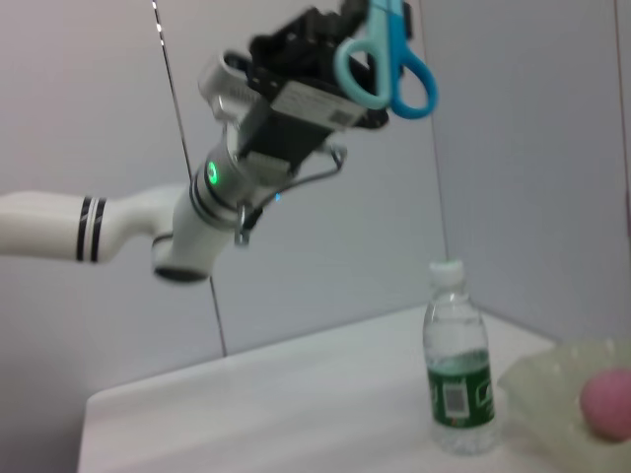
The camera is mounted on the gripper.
The camera is separated from the spot at pixel (563, 152) by 71.3 cm.
Along the camera's viewing axis, the plate @ (546, 378) is 61.3 cm out.
Comparing how far the spot at pixel (272, 336) and the spot at pixel (3, 228) are from the camera, the farther is the spot at pixel (272, 336).
The depth of the bottle @ (455, 361) is 54.8 cm.
The distance between the camera and the spot at pixel (39, 307) comes out to 82.5 cm.
Seen from the camera, of the spot at pixel (522, 301) and the spot at pixel (531, 414) the further one is the spot at pixel (522, 301).
